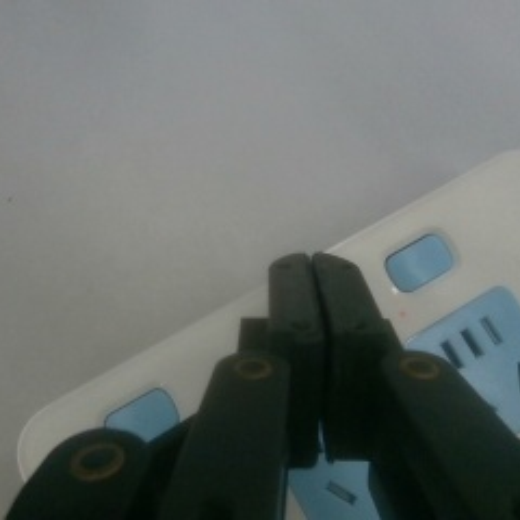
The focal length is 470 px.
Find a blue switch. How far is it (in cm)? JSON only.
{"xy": [419, 263], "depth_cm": 12.8}
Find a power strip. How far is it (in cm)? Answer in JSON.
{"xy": [505, 291], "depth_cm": 12.6}
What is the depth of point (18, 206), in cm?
16.0
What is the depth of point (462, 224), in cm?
13.1
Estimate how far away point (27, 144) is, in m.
0.165
